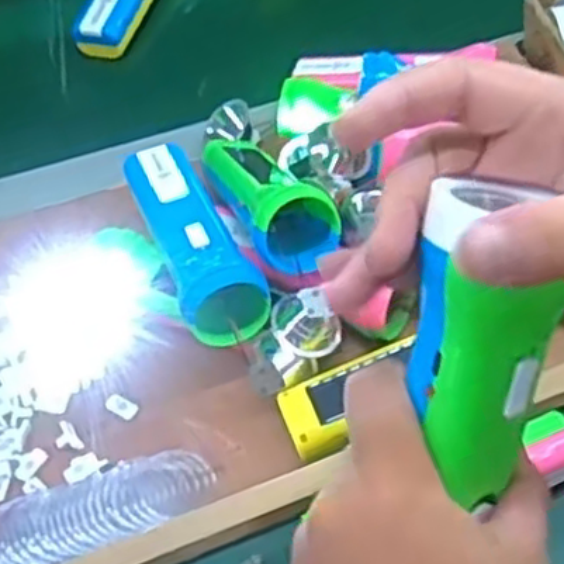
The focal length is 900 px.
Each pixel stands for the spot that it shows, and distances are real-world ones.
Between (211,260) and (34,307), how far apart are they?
15.2 centimetres

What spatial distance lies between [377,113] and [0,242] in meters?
0.453

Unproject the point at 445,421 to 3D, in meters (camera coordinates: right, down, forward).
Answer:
(0.051, 0.044, 0.277)

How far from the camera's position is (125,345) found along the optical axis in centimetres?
59.6

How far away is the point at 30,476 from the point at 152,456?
7.3cm

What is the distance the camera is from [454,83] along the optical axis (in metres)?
0.267

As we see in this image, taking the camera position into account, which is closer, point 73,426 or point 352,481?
point 352,481

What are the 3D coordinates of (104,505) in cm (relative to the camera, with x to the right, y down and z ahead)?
(-10.0, 12.8, 52.5)

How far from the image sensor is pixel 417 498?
26.9cm

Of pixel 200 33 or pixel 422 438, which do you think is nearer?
pixel 422 438

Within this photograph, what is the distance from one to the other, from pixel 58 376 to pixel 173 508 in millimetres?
126

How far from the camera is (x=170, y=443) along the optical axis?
0.550m

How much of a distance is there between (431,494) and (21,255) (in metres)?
0.448

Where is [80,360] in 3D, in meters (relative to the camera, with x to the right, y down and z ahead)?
(-0.128, 0.051, 0.595)

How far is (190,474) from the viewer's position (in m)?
0.534

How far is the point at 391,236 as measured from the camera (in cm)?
26.9

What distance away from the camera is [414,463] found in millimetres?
273

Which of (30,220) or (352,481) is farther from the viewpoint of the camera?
(30,220)

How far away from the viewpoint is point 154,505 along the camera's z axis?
1.717ft

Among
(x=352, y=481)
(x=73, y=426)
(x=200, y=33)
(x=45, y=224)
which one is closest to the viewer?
(x=352, y=481)

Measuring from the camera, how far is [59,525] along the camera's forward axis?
520 mm

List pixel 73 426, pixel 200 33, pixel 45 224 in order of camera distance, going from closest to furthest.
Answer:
pixel 73 426
pixel 45 224
pixel 200 33

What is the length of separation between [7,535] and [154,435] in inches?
3.78
